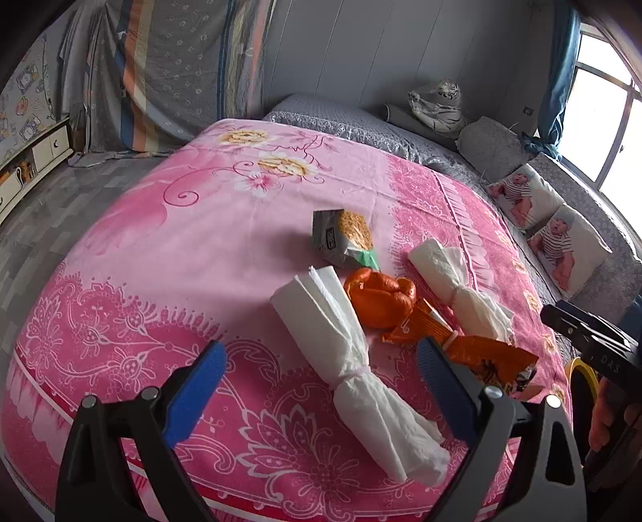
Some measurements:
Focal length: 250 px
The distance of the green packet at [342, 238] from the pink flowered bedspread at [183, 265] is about 14.9 cm.
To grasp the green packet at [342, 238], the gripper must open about 6.1 cm.
